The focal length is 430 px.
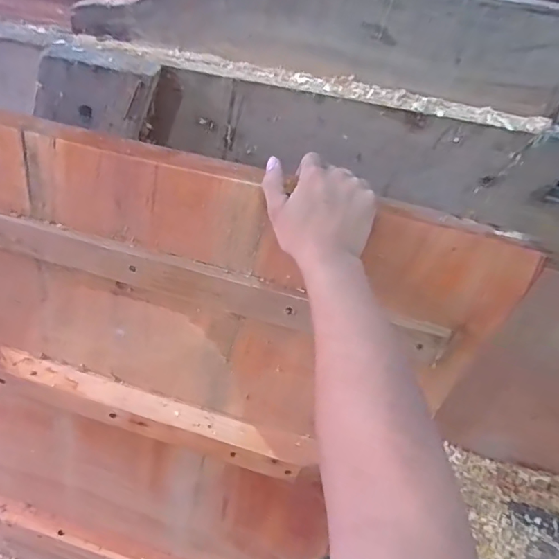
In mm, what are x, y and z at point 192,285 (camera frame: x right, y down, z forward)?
(-105, 8, 501)

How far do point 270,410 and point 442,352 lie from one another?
23.4 cm

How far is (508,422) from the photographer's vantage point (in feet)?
3.072

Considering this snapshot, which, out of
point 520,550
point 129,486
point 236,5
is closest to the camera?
point 236,5

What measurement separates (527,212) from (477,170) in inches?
3.70

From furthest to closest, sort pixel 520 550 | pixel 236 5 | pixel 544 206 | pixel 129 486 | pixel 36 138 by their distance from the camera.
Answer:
1. pixel 520 550
2. pixel 129 486
3. pixel 544 206
4. pixel 236 5
5. pixel 36 138

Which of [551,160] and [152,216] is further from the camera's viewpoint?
[551,160]

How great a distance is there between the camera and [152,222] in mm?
475

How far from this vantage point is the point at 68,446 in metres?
0.725

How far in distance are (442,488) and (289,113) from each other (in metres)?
0.491

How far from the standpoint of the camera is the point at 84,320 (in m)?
0.572

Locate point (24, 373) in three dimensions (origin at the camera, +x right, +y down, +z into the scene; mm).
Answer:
(-382, 139, 578)

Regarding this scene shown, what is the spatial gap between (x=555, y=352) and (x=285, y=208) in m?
0.615

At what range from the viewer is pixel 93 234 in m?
0.486

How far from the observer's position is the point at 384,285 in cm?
48.2

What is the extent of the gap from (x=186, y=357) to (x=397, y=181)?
0.374 m

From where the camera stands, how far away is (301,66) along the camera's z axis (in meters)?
0.609

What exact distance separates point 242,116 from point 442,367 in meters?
0.402

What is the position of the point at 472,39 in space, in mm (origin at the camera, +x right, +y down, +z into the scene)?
(205, -263, 582)

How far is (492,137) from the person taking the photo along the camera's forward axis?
61.0 cm

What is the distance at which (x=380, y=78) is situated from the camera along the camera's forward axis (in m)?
0.607

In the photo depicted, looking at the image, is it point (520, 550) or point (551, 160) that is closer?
point (551, 160)

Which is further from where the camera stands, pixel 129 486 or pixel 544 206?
pixel 129 486
